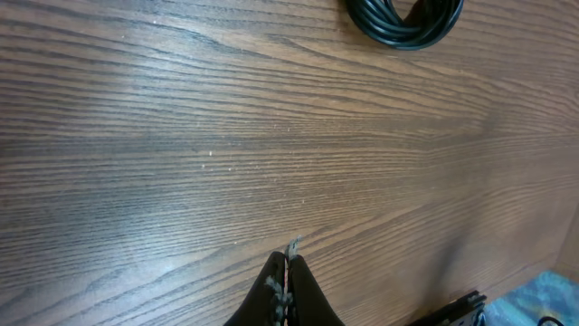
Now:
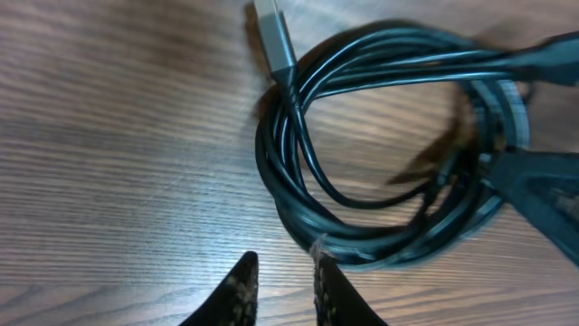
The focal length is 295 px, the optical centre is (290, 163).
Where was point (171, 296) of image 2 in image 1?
[99, 282]
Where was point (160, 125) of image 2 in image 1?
[58, 128]
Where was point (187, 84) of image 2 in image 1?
[76, 91]
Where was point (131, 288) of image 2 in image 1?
[57, 283]
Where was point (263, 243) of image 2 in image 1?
[174, 214]
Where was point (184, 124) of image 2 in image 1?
[80, 124]
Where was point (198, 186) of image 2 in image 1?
[104, 176]
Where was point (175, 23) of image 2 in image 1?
[54, 43]
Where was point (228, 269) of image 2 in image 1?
[148, 244]
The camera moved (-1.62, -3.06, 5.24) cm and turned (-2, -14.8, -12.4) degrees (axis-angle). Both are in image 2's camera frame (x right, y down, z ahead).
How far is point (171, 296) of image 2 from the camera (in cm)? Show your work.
In image 1: (99, 282)
Lens distortion: small
Without the rotation = (99, 282) rotated by (2, 14.8, 12.4) degrees = (178, 226)
Shift in y = 226 - 296 = -70 px
Pixels from centre = 226 - 163 = 63 px
Depth = (focal length * move down - pixels from centre * move ahead) / shift = (295 * (-3.06) - 63 * 5.24) / (-70) = (-902.7 - 330.12) / (-70) = -1232.82 / (-70) = 17.6 cm
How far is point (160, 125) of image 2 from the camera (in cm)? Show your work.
In image 1: (58, 128)
Lens distortion: small
Without the rotation = (58, 128) rotated by (2, 14.8, 12.4) degrees = (172, 88)
Shift in y = 88 - 125 = -37 px
Pixels from centre = 88 - 163 = -75 px
Depth = (focal length * move down - pixels from centre * move ahead) / shift = (295 * (-3.06) - (-75) * 5.24) / (-37) = (-902.7 - (-393)) / (-37) = -509.7 / (-37) = 13.8 cm
